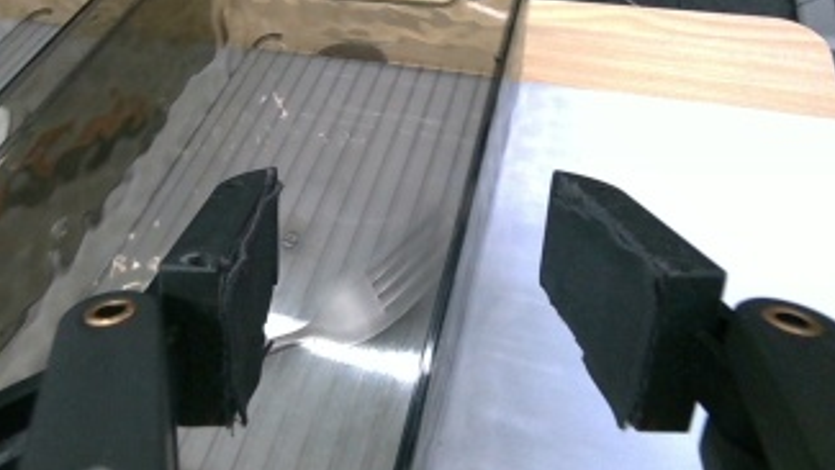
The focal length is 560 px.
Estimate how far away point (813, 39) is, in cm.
29.3
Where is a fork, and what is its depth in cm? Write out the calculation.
Pixel: (378, 294)
Endpoints: (345, 275), (384, 330)
Size in pixels = sqrt((384 - 345)**2 + (330 - 275)**2) = 67 px
True size ~ 2.6 cm
Distance from the camera = focal length * true size / size in pixels = 560 * 2.6 / 67 = 21.7 cm
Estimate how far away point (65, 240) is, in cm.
23.0
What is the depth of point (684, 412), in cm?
7.3
